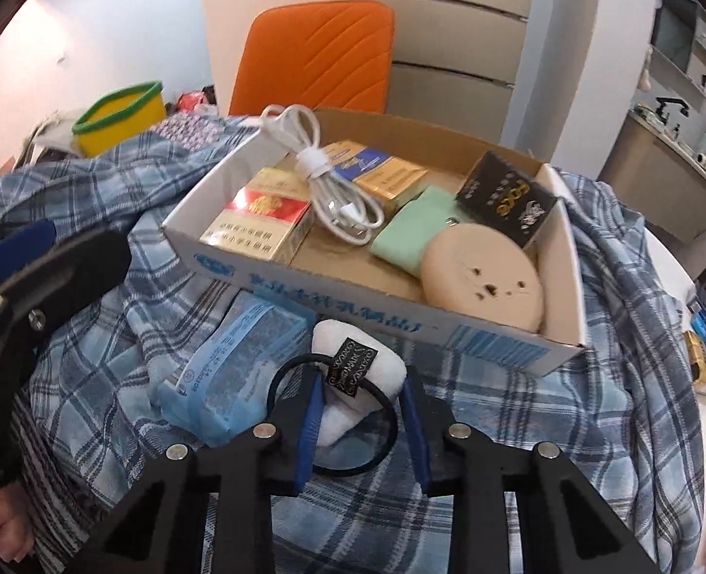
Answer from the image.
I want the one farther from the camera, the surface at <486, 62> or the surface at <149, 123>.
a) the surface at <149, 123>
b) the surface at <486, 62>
b
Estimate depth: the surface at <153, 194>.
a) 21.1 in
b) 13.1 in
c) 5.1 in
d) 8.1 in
d
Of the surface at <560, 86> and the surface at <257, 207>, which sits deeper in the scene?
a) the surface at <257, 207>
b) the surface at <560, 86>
b
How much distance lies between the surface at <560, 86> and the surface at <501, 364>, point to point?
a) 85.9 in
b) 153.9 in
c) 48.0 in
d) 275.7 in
c
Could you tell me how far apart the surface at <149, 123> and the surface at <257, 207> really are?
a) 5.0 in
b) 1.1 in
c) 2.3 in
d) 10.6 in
d
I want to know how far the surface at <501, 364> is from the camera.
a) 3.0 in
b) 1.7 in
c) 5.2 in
c
